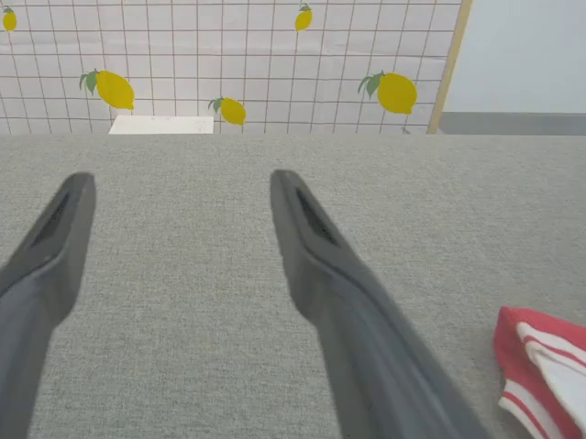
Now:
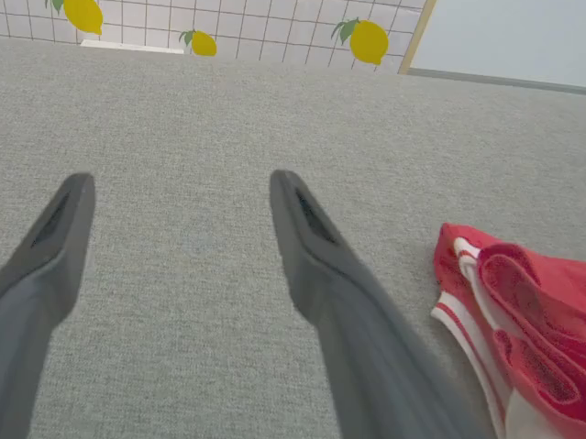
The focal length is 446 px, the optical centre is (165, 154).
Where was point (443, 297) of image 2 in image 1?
[508, 385]
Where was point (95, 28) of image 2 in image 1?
[128, 104]
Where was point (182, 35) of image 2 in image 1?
[211, 103]
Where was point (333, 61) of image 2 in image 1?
[363, 115]
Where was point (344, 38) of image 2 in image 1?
[371, 92]
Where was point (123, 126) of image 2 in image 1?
[169, 219]
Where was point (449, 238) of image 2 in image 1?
[511, 323]
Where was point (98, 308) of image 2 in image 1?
[165, 417]
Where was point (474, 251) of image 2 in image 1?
[539, 336]
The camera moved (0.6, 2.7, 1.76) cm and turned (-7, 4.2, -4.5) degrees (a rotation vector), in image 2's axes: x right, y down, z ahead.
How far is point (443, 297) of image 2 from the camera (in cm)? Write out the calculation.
Match in image 1: (508, 385)
Lens distortion: too large to triangulate
Estimated depth ≈ 20.5 cm
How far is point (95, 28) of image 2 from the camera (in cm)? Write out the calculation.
Match in image 1: (128, 104)
Lens distortion: small
Corrected for the turn = (128, 104) rotated by (7, -4.2, 4.5) degrees = (100, 43)
Disparity in y = 43 − 28 = 15 px
Pixels from centre = 43 − 154 = -111 px
Depth = (focal length × move down − pixels from centre × move ahead) / disparity = (446 × 2.7 − (-111) × 1.76) / 15 = (1204.2 − (-195.36)) / 15 = 1399.56 / 15 = 93.3 cm
